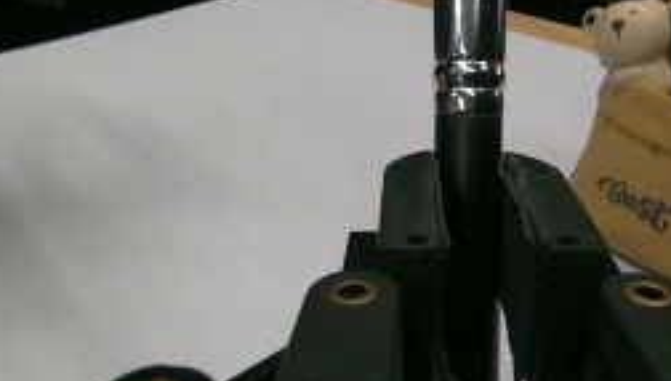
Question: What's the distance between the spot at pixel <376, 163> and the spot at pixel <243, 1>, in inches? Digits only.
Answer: 12.7

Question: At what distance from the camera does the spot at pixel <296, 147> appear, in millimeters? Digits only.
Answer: 334

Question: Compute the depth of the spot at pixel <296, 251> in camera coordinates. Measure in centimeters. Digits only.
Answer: 25.9

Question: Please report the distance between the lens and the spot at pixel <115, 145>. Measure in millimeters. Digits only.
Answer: 352

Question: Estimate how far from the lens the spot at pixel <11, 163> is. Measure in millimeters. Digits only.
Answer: 343

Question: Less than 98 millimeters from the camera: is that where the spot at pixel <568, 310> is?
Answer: Yes.

